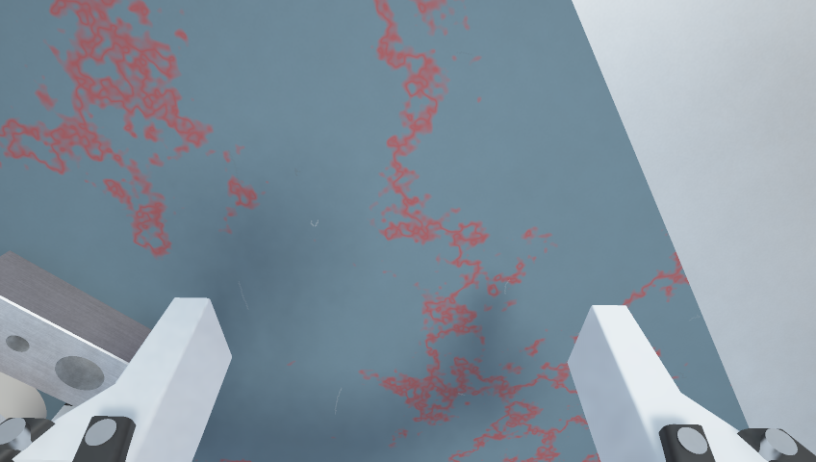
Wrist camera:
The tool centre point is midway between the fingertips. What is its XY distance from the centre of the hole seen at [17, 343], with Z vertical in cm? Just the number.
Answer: 12.9
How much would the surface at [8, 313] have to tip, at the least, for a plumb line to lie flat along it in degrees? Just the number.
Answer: 90
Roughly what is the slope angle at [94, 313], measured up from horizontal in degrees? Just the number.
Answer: 90
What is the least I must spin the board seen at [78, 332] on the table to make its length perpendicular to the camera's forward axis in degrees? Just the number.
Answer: 43
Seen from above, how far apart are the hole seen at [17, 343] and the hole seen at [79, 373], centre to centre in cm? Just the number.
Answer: 2.1
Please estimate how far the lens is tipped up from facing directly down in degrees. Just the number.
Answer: 27
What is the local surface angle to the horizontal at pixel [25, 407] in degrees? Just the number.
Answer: 90
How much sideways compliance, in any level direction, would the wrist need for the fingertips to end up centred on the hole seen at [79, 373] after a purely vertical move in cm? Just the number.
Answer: 11.8
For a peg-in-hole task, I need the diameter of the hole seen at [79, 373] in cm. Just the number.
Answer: 1.6
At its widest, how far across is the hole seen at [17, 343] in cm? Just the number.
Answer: 0.7
